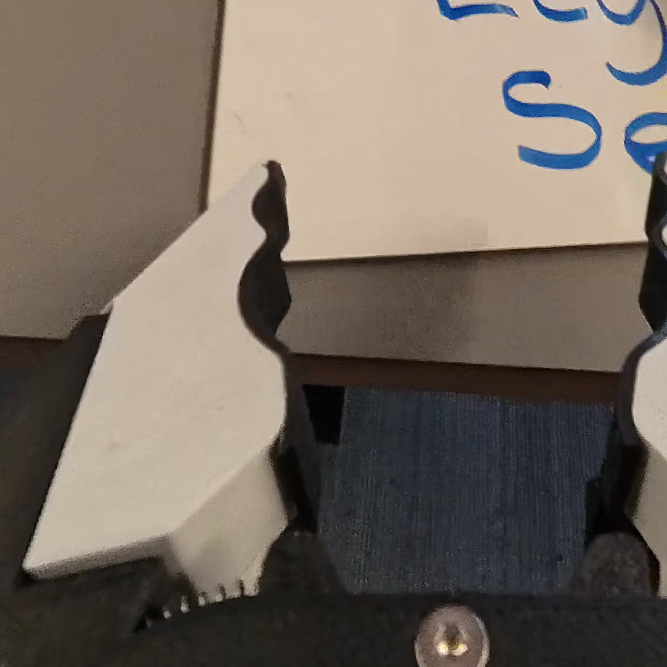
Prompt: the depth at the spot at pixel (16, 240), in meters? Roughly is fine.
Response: about 0.18 meters

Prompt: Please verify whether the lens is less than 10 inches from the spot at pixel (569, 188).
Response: yes

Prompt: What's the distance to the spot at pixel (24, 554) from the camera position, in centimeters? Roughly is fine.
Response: about 7 centimeters

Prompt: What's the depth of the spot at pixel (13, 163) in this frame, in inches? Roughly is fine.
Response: about 8 inches

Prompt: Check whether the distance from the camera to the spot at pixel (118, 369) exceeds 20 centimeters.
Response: no

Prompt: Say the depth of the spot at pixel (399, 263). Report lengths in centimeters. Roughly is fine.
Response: about 17 centimeters

